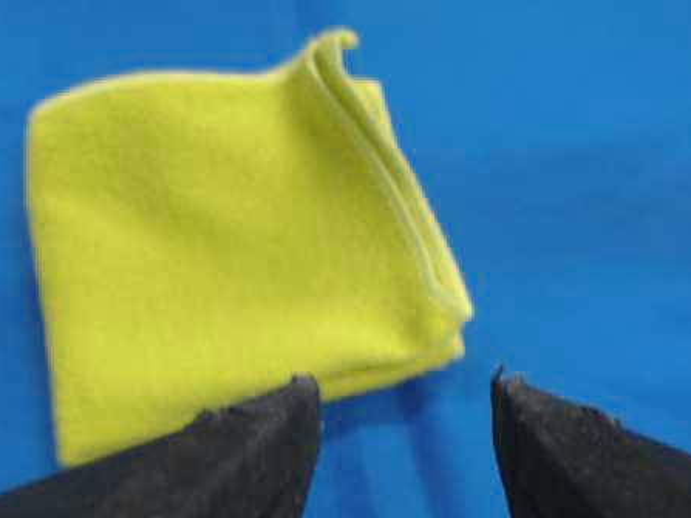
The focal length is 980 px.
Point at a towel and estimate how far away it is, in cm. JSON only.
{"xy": [235, 231], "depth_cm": 36.0}
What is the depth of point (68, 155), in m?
0.366
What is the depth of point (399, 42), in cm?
42.0
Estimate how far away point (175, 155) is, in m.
0.366
